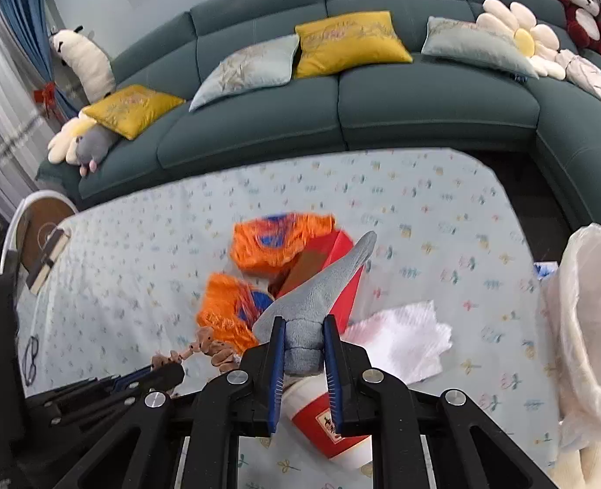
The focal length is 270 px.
**What's farther from the viewpoint: the white napkin at pixel column 398, row 340 or the teal sofa at pixel column 390, row 105?**
The teal sofa.

**What's the depth to the spot at column 156, row 169 in cm?**
96.0 centimeters.

**The spot at column 320, row 43 or the spot at column 320, row 205, which one's closer?**
The spot at column 320, row 205.

**Is the spot at column 113, row 237 further away from the camera than the flowered tablecloth at pixel column 412, row 201? Yes or no?**
Yes.

**What is the true 3D distance from the grey cloth pouch at pixel column 320, row 283 to the teal sofa at pixel column 390, row 105 in cm?**
74.0 centimeters.

**What's the camera depth reading for the grey cloth pouch at pixel column 320, row 283 in cm?**
14.3 centimeters.

